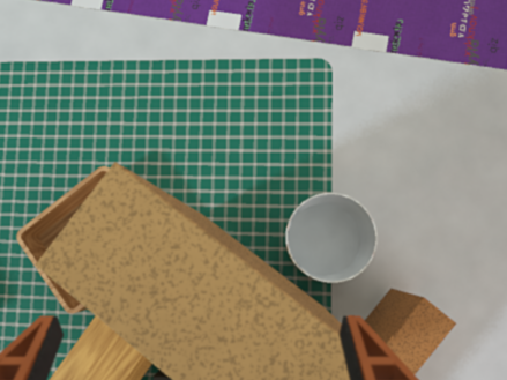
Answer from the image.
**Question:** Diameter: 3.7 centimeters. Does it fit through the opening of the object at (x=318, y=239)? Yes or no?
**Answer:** yes

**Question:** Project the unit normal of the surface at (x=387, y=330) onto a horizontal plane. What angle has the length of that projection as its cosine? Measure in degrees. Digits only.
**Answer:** 0

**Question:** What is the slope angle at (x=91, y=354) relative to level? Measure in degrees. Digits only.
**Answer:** 0

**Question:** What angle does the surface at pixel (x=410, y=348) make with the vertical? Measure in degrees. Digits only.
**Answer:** 90

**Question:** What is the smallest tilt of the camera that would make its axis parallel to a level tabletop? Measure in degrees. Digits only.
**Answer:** 81

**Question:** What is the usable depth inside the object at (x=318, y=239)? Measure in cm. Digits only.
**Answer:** 4.7

